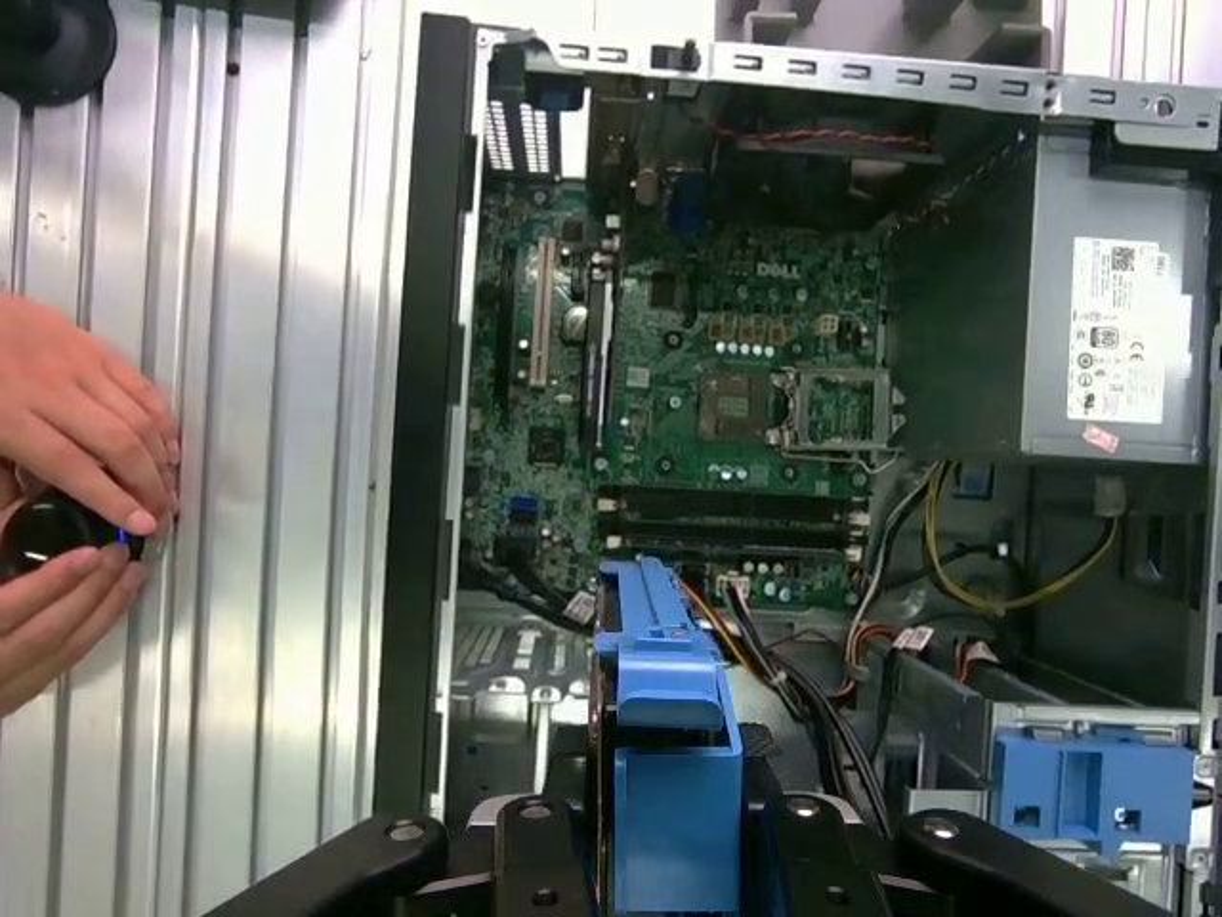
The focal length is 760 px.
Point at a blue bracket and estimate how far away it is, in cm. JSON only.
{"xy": [676, 736], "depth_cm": 13.0}
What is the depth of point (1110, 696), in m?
0.35
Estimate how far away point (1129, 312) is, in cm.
32.0
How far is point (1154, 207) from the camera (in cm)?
32.1
